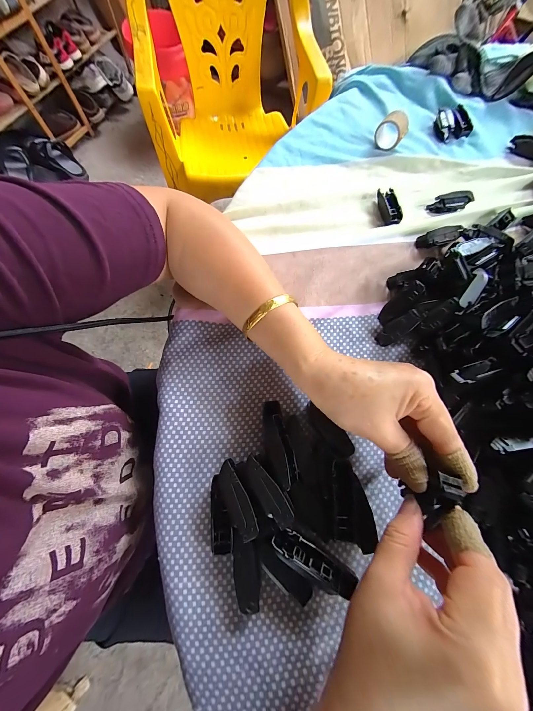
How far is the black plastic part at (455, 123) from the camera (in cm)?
34.0
